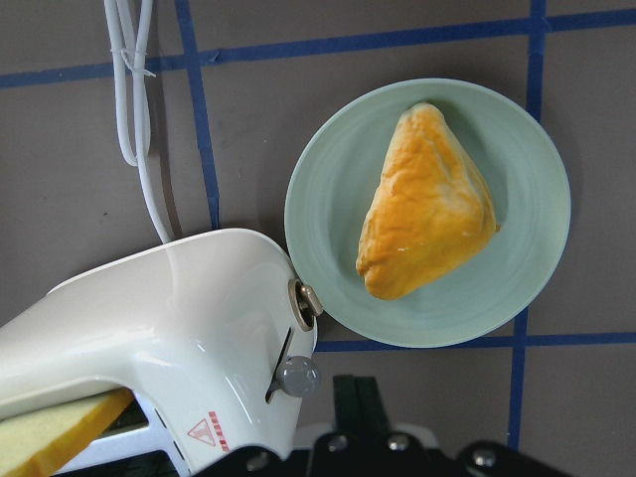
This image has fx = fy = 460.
Looking through the camera, the small grey lever knob seen at <295, 376> is about 25 cm away.
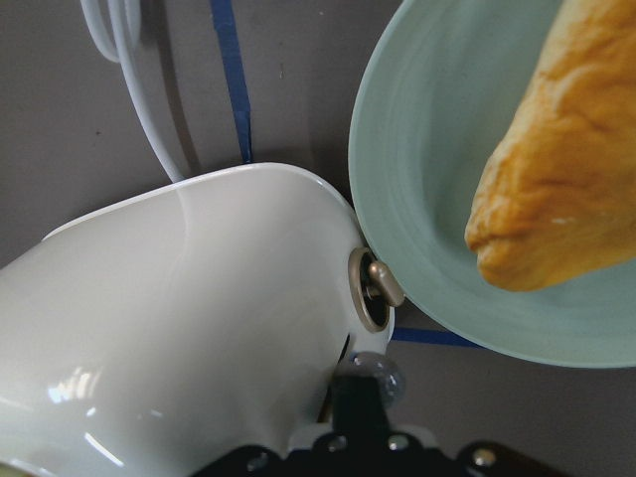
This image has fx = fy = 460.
Looking through the camera, the round knob seen at <373, 287> is about 21 cm away.
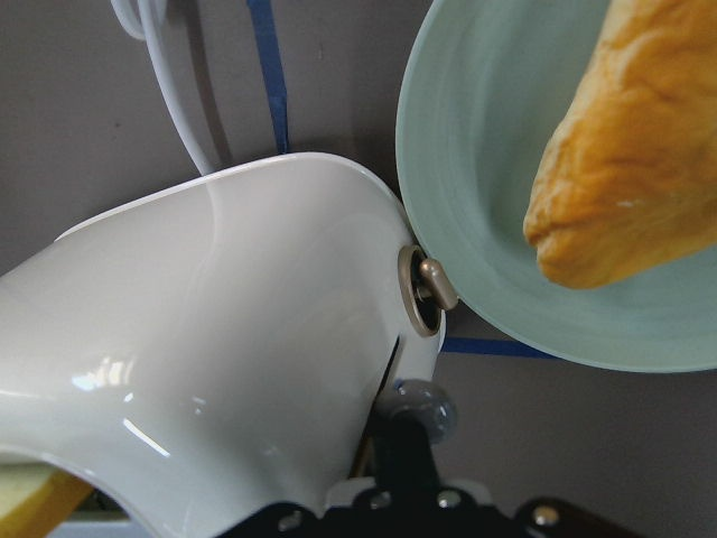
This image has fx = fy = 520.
Looking through the camera, the point at <80, 109> is about 27 cm away.
